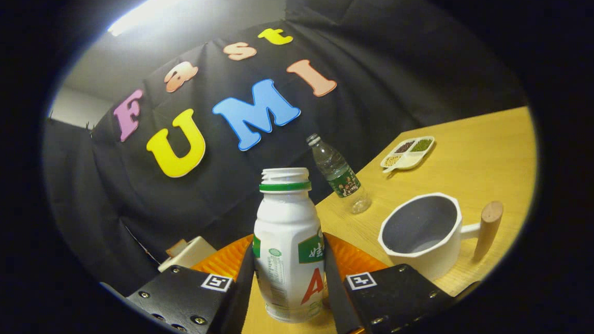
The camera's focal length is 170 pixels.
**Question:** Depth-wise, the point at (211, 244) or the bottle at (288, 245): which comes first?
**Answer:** the bottle at (288, 245)

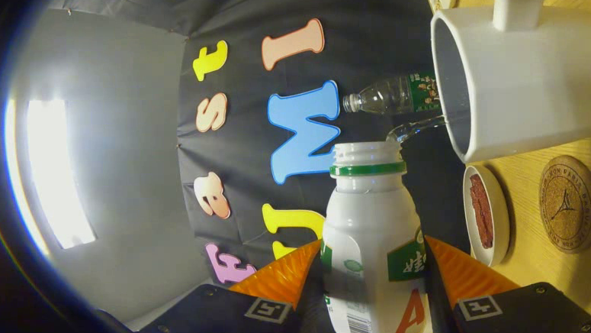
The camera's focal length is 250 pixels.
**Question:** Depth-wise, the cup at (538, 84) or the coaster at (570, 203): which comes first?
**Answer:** the cup

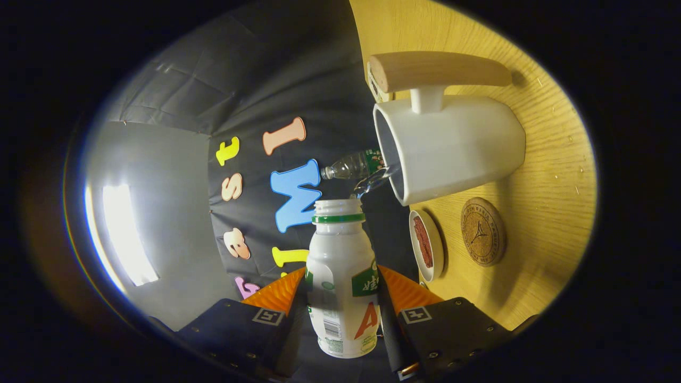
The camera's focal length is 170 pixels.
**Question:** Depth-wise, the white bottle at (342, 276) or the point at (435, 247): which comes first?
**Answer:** the white bottle at (342, 276)

